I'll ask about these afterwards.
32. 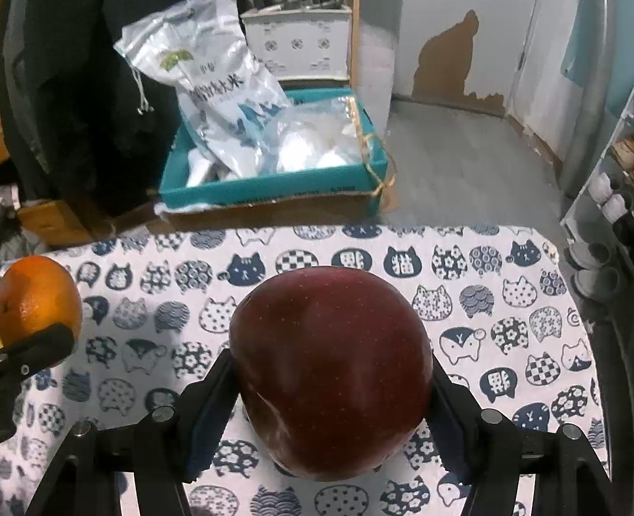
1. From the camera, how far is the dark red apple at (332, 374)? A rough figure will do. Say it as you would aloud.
seven centimetres
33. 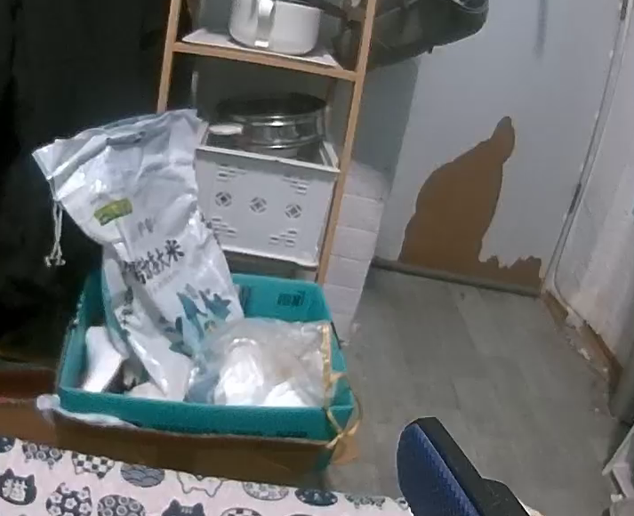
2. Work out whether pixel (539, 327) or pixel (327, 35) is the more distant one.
pixel (539, 327)
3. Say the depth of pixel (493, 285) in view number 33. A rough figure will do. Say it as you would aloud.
one hundred ninety-one centimetres
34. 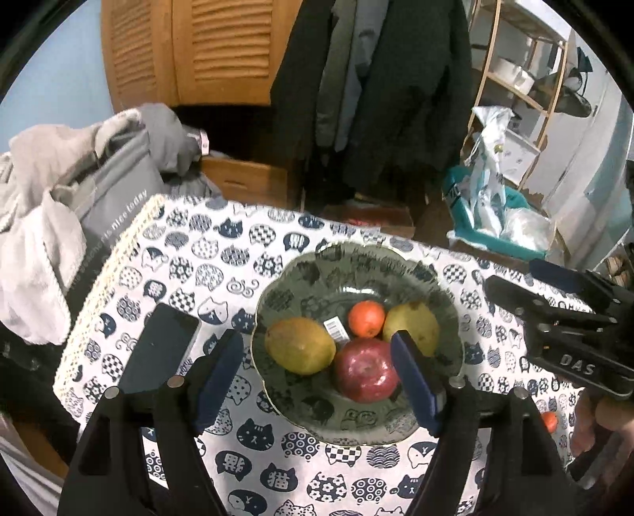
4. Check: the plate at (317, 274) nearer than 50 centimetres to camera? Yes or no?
yes
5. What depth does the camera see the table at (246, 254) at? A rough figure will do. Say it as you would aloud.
thirty-four centimetres
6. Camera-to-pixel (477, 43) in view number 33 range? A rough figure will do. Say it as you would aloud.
one hundred fifty-two centimetres
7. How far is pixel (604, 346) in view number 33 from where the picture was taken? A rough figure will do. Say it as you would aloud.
one hundred sixty-three centimetres
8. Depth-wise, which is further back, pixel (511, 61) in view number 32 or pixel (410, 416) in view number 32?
pixel (511, 61) in view number 32
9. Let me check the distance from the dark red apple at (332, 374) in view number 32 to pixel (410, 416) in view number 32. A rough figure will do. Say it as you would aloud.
three centimetres
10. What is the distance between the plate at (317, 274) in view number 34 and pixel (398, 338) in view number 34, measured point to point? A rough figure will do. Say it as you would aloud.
twenty-four centimetres
